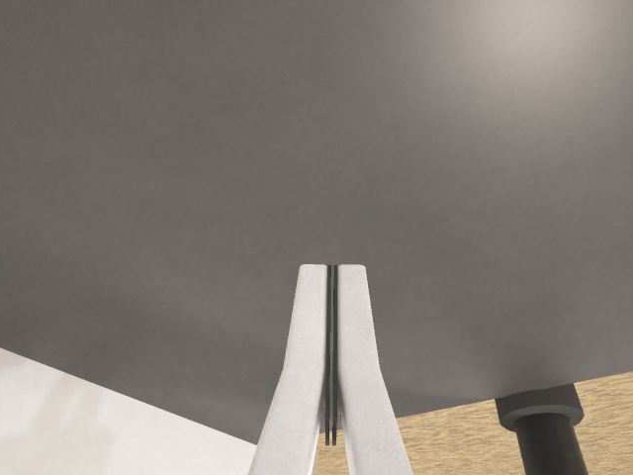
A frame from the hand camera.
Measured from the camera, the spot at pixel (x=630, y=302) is 32.7 cm away.
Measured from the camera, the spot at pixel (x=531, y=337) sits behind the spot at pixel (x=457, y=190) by 12.4 cm.
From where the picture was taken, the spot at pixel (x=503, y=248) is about 28.9 cm away.
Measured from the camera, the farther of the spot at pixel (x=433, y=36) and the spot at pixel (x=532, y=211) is the spot at pixel (x=532, y=211).
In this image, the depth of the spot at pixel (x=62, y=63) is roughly 20.9 cm.
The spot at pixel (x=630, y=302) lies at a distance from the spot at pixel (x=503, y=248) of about 13.2 cm.
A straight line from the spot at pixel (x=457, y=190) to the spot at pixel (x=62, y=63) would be 21.5 cm long.
